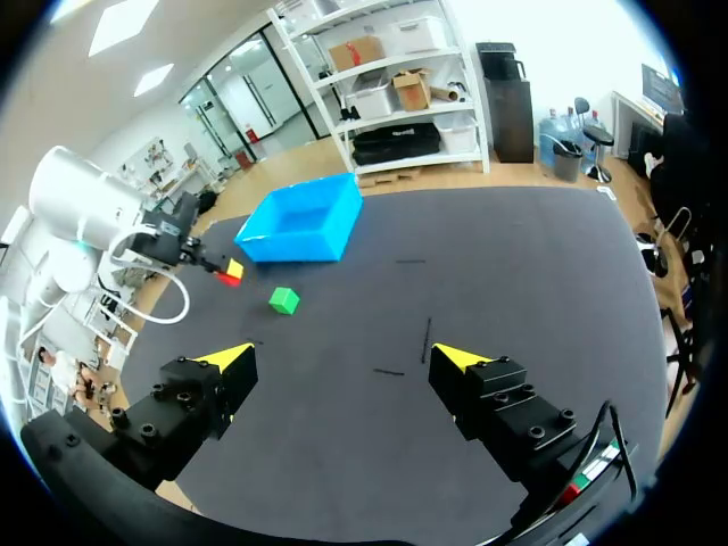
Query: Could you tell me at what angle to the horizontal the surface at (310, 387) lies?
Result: 0°
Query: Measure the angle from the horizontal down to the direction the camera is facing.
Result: 47°
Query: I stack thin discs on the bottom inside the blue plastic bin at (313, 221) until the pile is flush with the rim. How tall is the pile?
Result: 71 millimeters
